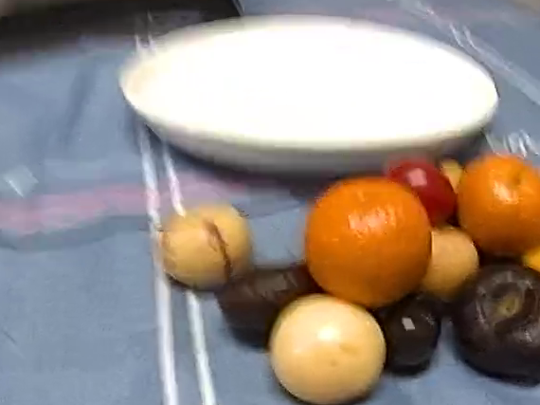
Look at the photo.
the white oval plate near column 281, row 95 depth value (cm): 42.0
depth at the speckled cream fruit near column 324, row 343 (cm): 19.5
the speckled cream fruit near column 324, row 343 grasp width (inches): 1.6
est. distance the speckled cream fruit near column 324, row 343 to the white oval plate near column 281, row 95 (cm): 27.7
